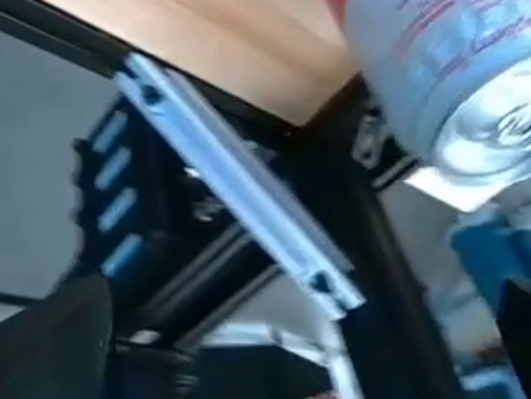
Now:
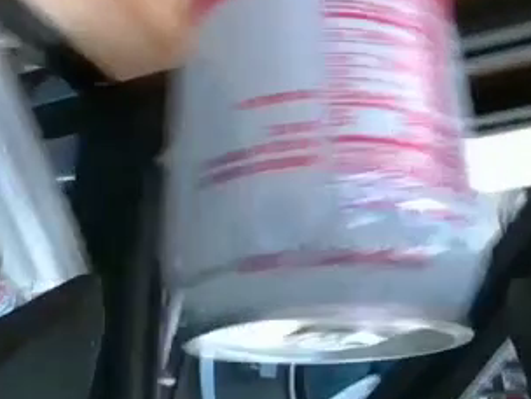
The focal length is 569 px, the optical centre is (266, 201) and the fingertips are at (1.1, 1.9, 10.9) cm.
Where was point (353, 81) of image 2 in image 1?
out of view
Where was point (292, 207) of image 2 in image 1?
[452, 30]
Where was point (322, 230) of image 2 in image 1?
[475, 29]
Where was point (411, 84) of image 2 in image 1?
out of view
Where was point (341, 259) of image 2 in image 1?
[495, 39]
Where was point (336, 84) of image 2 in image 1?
out of view
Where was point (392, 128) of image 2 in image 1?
out of view
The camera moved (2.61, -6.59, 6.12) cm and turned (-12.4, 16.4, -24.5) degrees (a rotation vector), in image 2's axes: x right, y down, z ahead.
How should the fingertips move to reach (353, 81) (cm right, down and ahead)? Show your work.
Same point in image 1: out of view, so can't triangulate
Depth by eye ≈ 10.4 cm
Right of the camera = (x − centre x) × depth / focal length = (353 − 266) × 10.4 / 569 = 1.6 cm
Down from the camera = (y − centre y) × depth / focal length = (81 − 201) × 10.4 / 569 = -2.2 cm
From the fingertips = (right, down, depth) − fingertips = (1.6, -2.2, 10.4) − (1.1, 1.9, 10.9) = (0.5, -4.1, -0.5) cm
Between the fingers? no
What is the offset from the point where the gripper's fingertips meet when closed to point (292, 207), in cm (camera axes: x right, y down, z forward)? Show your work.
Same point in image 1: (452, 30)
Lens distortion: small
With the camera's turn undone = (452, 30) rotated by (12.4, -16.4, 24.5) degrees = (374, -32)
Parallax in y = -32 − 207 = -239 px
Pixels from centre = -32 − 201 = -233 px
Depth = (focal length × move down − pixels from centre × move ahead) / parallax = (569 × (-6.59) − (-233) × 6.12) / (-239) = (-3749.71 − (-1425.96)) / (-239) = -2323.75 / (-239) = 9.7 cm
Right of the camera = (x − centre x) × depth / focal length = (292 − 266) × 9.7 / 569 = 0.4 cm
Down from the camera = (y − centre y) × depth / focal length = (207 − 201) × 9.7 / 569 = 0.1 cm
From the fingertips = (right, down, depth) − fingertips = (0.4, 0.1, 9.7) − (1.1, 1.9, 10.9) = (-0.7, -1.8, -1.2) cm
Between the fingers? no
